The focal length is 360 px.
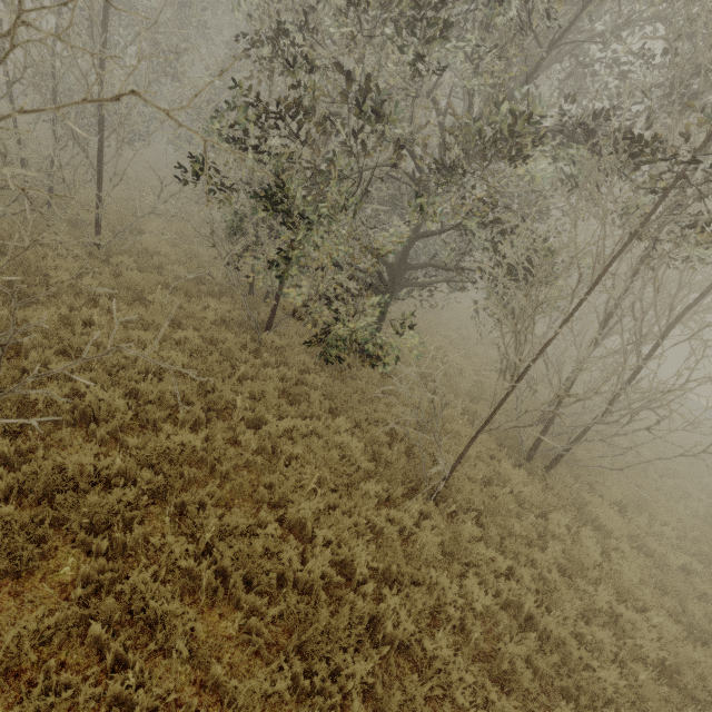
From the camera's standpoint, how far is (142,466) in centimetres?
509

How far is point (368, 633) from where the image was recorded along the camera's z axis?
14.1ft

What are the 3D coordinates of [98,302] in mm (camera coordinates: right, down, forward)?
(-5963, -1249, 8242)

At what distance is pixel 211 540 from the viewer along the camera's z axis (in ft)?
14.8

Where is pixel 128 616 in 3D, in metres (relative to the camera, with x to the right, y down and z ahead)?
(-2.23, 2.55, 3.48)

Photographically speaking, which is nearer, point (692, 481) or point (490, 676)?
point (490, 676)

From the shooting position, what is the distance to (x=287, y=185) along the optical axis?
5.70 m

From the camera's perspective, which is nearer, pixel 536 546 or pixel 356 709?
pixel 356 709

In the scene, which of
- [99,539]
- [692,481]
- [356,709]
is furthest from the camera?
[692,481]

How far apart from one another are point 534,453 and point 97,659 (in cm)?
888

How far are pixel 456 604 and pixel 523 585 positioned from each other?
1.71 m

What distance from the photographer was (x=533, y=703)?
452cm

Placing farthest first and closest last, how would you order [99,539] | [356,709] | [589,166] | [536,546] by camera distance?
[536,546], [589,166], [99,539], [356,709]

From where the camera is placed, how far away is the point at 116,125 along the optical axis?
292 inches

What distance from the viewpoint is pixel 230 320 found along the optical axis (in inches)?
377

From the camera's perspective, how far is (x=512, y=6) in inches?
181

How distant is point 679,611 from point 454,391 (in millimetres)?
6440

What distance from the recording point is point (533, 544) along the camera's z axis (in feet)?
23.5

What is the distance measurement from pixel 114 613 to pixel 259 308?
7.96 meters

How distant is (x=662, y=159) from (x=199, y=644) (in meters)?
7.51

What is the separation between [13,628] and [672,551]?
39.0 ft

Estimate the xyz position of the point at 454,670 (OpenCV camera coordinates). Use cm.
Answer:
(111, 353, 400)

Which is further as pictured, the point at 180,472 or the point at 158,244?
the point at 158,244
